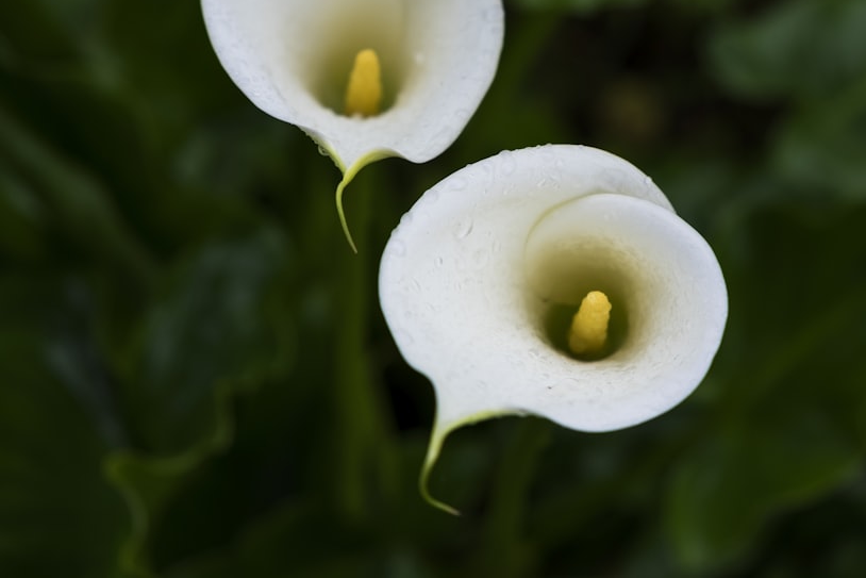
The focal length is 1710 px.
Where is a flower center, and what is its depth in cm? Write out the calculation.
Pixel: (590, 325)
Opposite edges: (582, 354), (599, 292)
Apparent size = sqrt((599 - 582)^2 + (354 - 292)^2) = 64 px
True size: about 2.1 cm
Distance = focal length * true size / apparent size = 1710 * 2.1 / 64 = 56.1 cm
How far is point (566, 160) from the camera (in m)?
0.515
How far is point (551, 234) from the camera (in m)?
0.546
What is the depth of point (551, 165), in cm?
51.5
